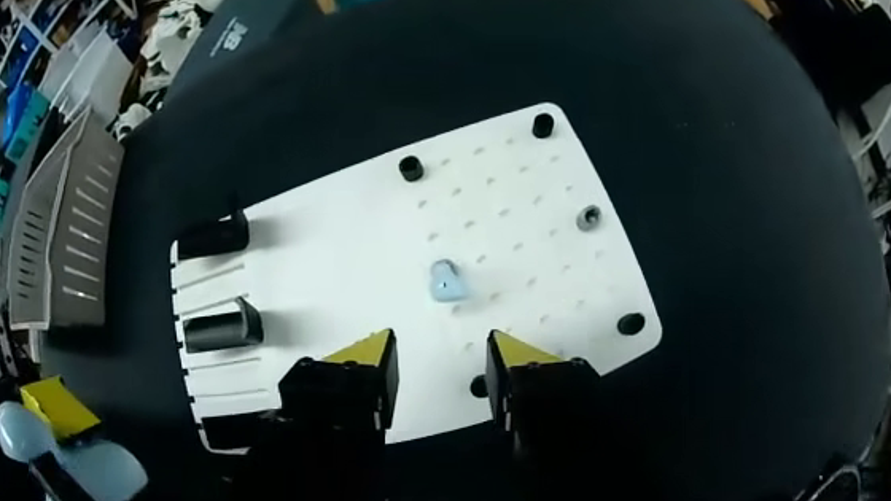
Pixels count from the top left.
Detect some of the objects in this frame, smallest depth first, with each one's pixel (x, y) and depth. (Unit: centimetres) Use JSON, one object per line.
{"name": "light blue plastic piece", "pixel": [446, 283], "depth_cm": 13.5}
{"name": "black cylinder", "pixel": [632, 323], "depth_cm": 13.9}
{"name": "white plastic board", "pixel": [505, 221], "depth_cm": 17.6}
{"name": "black cylinder", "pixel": [543, 126], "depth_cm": 18.3}
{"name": "black cylinder", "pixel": [411, 169], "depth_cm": 18.7}

